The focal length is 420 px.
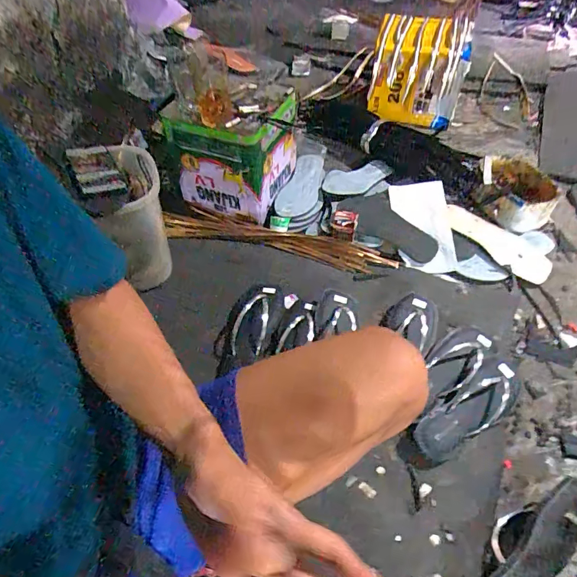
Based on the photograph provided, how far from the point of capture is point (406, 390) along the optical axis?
39.1 centimetres

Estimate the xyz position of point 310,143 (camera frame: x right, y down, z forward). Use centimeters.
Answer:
(6.7, -43.0, 123.6)

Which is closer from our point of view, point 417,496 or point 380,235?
point 417,496

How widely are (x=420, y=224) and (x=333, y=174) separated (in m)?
0.276

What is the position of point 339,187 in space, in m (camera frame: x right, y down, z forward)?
(0.133, -0.264, 1.086)

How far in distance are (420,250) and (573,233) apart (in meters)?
0.372

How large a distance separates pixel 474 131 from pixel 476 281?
0.611m

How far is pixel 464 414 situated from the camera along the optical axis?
2.151ft

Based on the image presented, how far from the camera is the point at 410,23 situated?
3.734 feet

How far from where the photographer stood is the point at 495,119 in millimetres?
1265

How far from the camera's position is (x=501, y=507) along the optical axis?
0.599m

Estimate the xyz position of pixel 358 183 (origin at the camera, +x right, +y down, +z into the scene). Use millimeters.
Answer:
(182, -274, 1082)

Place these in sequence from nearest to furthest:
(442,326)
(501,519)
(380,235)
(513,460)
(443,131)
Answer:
(501,519)
(513,460)
(442,326)
(380,235)
(443,131)

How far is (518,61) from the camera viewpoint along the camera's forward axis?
5.829ft

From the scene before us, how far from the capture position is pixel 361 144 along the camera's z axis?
1.169m

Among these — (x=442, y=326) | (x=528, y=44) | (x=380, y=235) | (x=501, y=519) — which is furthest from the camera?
(x=528, y=44)

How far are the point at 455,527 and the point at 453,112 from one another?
1127mm

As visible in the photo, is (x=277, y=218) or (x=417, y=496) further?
(x=277, y=218)

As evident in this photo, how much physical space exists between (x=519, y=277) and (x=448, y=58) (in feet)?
2.124

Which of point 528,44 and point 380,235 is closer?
point 380,235

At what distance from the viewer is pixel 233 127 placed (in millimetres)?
877

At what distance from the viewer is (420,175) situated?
108.9cm

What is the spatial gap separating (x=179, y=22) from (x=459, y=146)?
2.800ft
